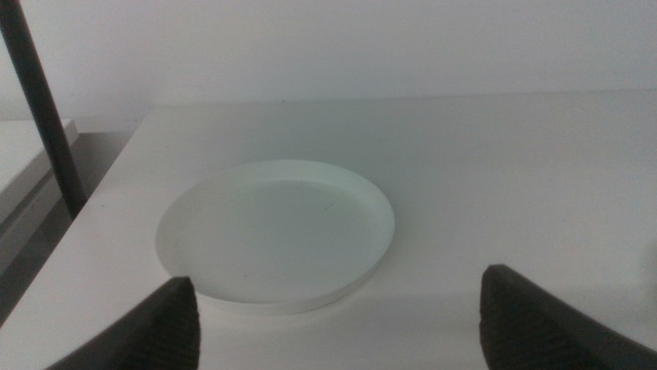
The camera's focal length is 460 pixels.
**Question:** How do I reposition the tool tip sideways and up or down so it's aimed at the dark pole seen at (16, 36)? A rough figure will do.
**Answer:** 10 in left and 2 in up in the tool frame.

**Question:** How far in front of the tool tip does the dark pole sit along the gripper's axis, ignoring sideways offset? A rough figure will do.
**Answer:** Still 12 in.

